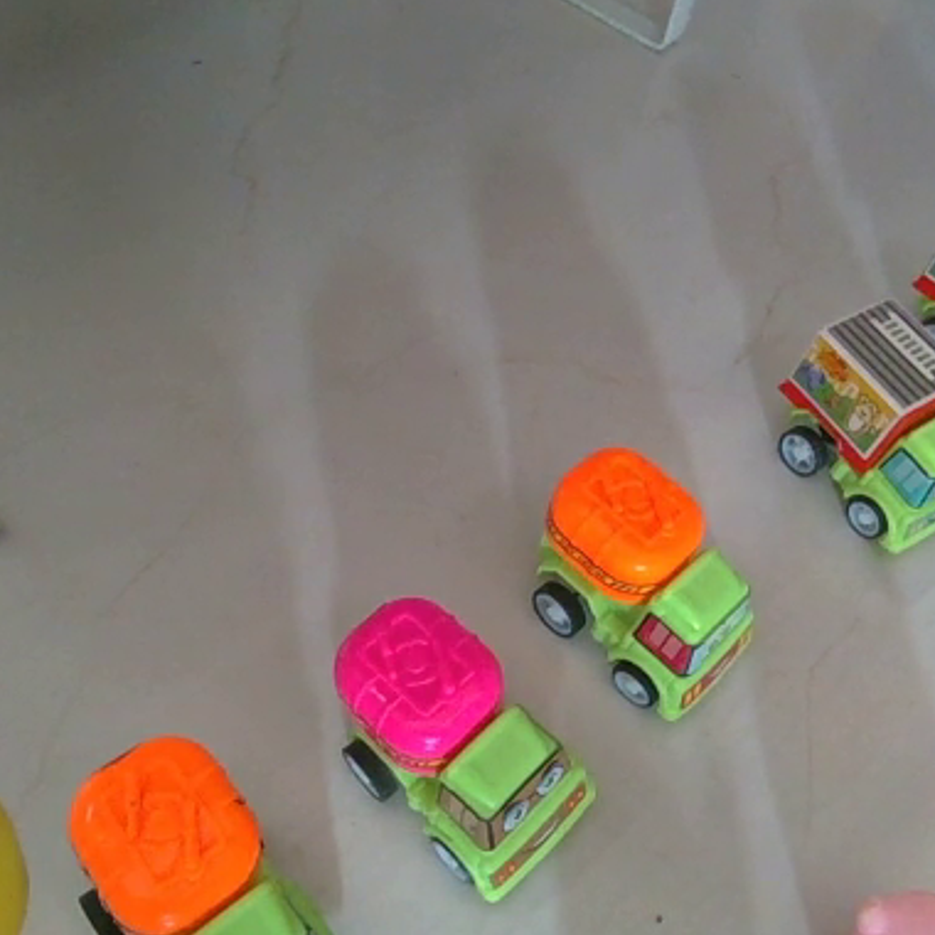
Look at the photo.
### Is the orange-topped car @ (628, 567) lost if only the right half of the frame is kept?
no

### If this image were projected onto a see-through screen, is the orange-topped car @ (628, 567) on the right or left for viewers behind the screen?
left

